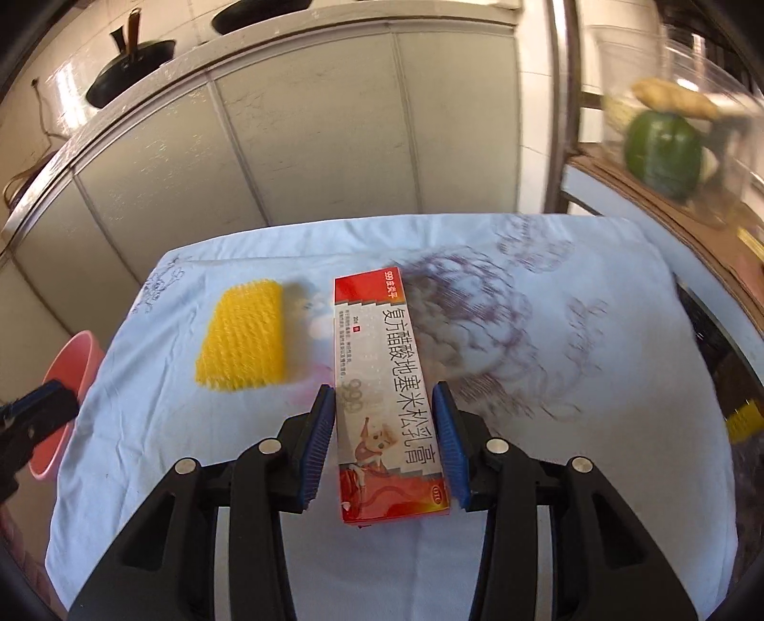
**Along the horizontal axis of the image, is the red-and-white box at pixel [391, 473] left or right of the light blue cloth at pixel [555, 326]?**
Left.

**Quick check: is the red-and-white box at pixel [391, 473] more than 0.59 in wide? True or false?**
True.

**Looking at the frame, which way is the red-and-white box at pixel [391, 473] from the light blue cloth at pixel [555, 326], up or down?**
Down.

